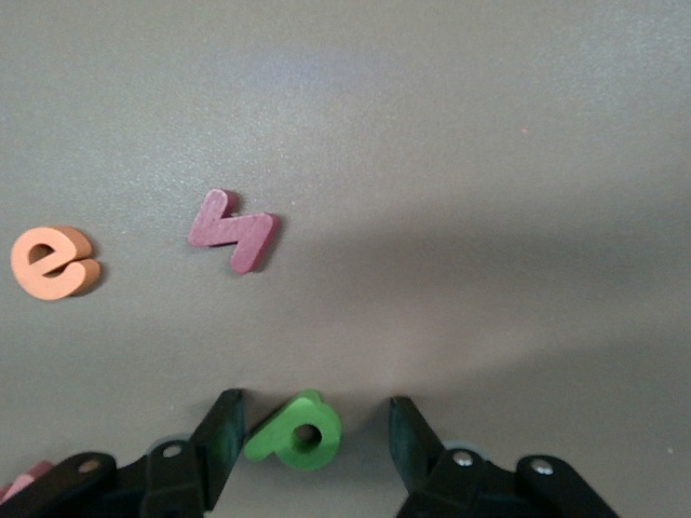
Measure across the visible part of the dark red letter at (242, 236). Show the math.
Physical span ≈ 2.6 cm
Edges: (198, 213), (266, 249)
Span in the image = √((266 - 198)² + (249 - 213)²) = 77 px
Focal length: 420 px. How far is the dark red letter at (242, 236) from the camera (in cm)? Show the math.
Distance = focal length · physical span / span in the image = 420 · 2.6 / 77 = 14.2 cm
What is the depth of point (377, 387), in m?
0.149
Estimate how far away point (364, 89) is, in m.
0.137
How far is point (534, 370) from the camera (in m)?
0.145
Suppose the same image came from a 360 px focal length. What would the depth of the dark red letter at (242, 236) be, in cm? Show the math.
Distance = focal length · physical span / span in the image = 360 · 2.6 / 77 = 12.2 cm
